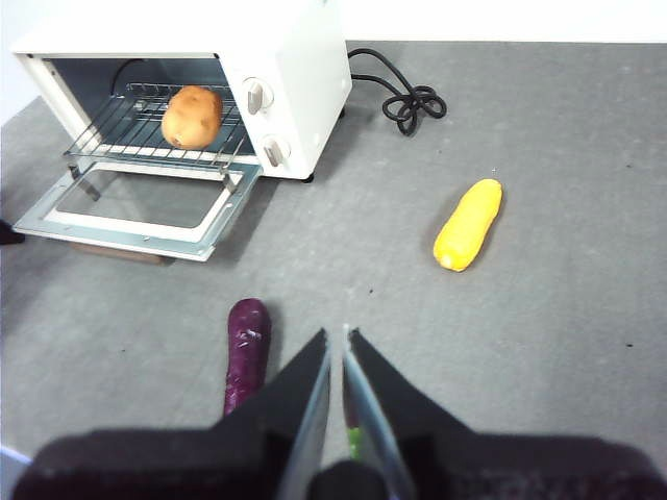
Does the spot at pixel [402, 391] sit beyond the 140 mm mark from the camera? Write 1 for yes and 0 for no.
0
Next: depth of the spot at pixel [350, 186] minus depth of the spot at pixel [542, 273]. Roughly is fine. Tell me briefly.
Around 127 mm deeper.
At what distance from the camera does the spot at pixel [43, 364] appear? Roughly is fine. Tell me briefly.
Looks like 520 mm.
What distance is the spot at pixel [217, 264] from the camera at? Roughly is fine. Tell me briefly.
Around 573 mm.
Let me check the distance from the spot at pixel [599, 291] to the spot at pixel [43, 364]. Roughly is fine. Answer in a sentence.
It's about 594 mm.
whats closer to the camera the spot at pixel [566, 40] or the spot at pixel [599, 291]
Tell me briefly.
The spot at pixel [599, 291], I think.
Q: distance between the spot at pixel [217, 264] and the spot at pixel [566, 40]? Roughly is fine. Tell me briefly.
About 639 mm.
